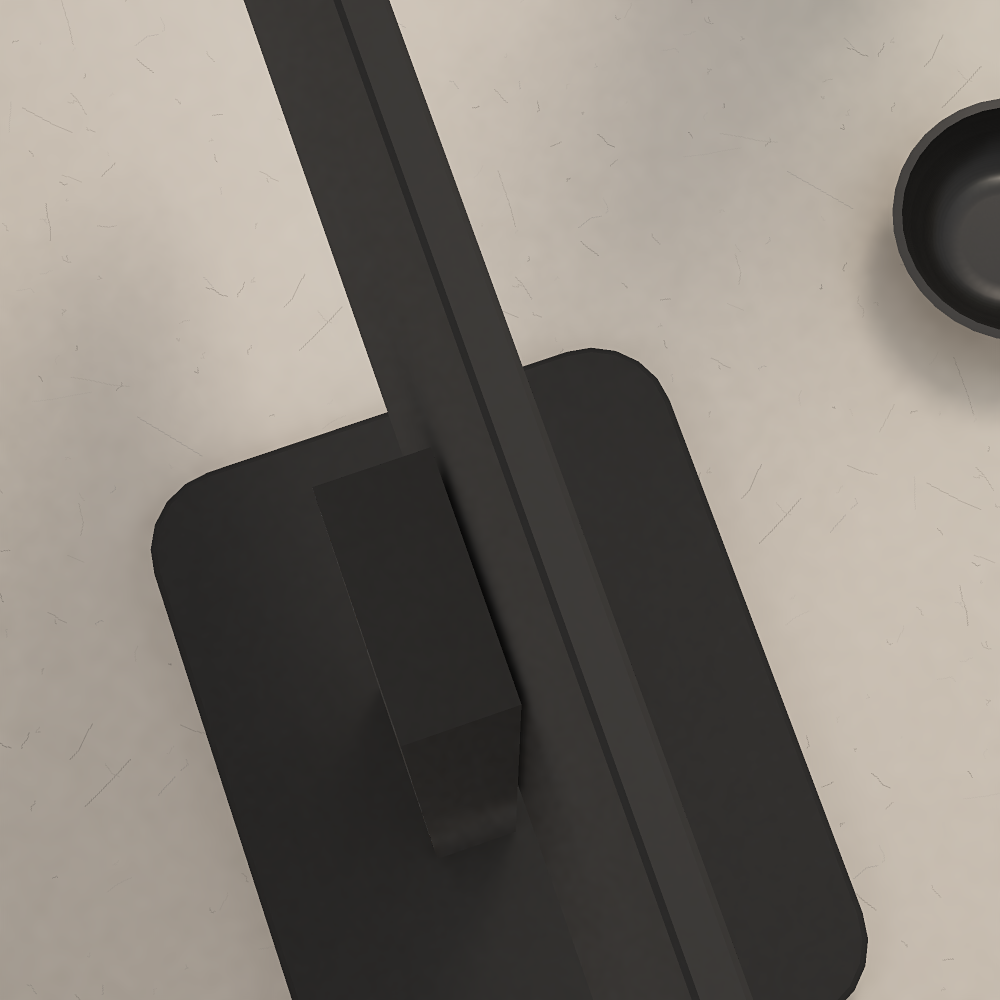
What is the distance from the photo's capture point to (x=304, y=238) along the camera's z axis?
2.627ft

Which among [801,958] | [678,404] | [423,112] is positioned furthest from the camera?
[678,404]

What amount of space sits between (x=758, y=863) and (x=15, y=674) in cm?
23.6

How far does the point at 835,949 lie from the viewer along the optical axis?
0.740m

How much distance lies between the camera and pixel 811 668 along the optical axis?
76.9 centimetres

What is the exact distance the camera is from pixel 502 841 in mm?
747

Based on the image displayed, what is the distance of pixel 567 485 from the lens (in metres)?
0.772

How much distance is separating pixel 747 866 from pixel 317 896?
0.130 meters

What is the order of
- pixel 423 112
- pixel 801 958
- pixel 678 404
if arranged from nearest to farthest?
pixel 423 112 → pixel 801 958 → pixel 678 404

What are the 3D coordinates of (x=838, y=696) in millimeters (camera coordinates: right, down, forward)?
(105, 61, 767)

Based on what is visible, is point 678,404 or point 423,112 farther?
point 678,404

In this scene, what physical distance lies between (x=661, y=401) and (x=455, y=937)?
17.8 cm

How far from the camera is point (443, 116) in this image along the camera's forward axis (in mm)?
810

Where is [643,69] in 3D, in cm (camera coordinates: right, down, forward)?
(4.7, -14.1, 81.3)

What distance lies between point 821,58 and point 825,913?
279 mm

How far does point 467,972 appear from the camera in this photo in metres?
0.739

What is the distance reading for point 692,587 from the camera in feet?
2.509

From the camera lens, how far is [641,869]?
1.153 ft

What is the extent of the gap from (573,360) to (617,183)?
0.065 metres

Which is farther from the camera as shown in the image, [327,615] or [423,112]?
[327,615]

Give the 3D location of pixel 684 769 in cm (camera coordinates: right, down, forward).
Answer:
(5.6, 8.2, 75.2)

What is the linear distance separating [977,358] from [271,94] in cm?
24.5
